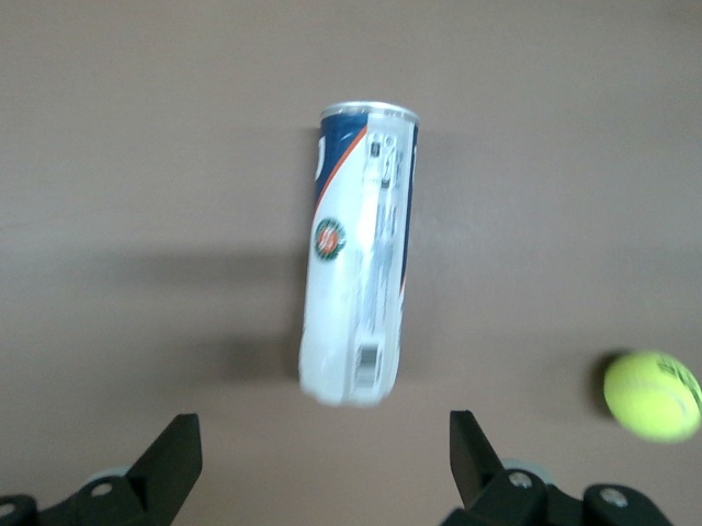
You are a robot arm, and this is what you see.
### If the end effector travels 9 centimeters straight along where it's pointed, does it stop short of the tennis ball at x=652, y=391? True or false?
True.

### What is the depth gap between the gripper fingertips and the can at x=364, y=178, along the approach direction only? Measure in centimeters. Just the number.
13.6

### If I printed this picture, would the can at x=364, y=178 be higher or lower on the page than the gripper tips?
Higher.

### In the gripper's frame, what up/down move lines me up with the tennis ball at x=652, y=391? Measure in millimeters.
55 down

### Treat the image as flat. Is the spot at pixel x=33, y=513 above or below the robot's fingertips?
Below.

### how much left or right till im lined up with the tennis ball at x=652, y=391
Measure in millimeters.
239 right

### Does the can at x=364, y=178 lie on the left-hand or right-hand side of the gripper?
right

